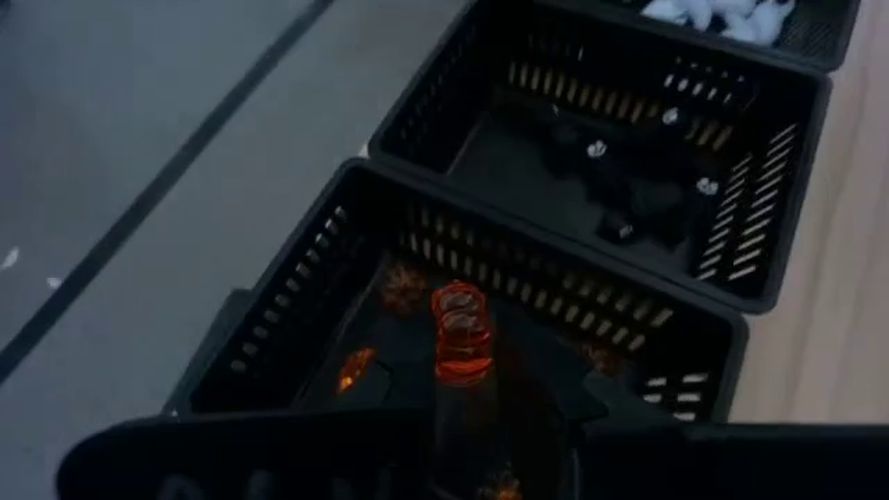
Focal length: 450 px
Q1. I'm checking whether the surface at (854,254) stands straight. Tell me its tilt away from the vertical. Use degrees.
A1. 90°

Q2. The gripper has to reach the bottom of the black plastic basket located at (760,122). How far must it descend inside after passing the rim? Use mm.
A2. 49 millimetres

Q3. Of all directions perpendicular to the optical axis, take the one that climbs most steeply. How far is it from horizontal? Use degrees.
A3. 24°

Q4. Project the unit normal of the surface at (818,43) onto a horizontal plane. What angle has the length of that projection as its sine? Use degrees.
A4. 43°

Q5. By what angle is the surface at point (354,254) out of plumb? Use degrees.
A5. 13°

